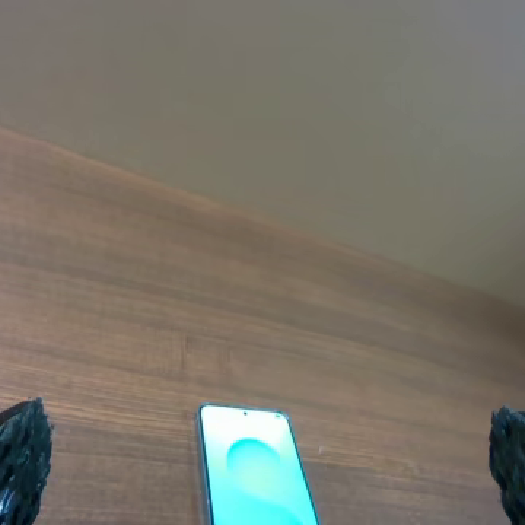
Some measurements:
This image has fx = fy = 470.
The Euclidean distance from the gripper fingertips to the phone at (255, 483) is 8.8 inches.
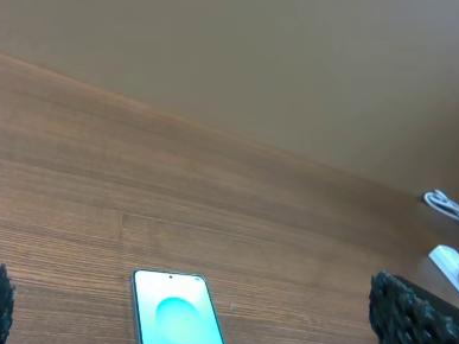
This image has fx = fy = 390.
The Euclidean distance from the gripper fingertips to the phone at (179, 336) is 8.7 inches.
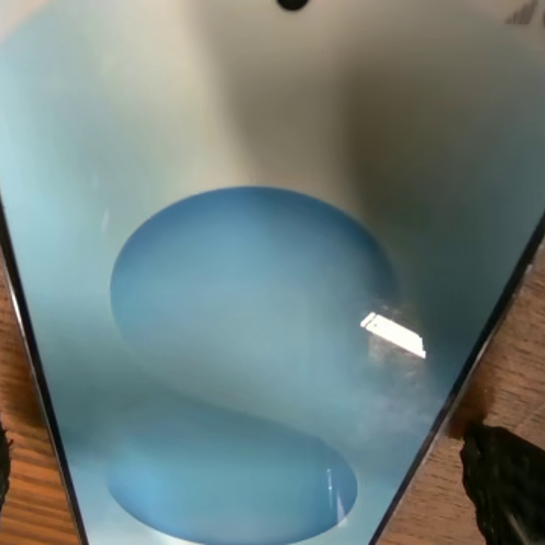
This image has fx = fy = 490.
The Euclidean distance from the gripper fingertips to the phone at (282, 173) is 2.2 inches.
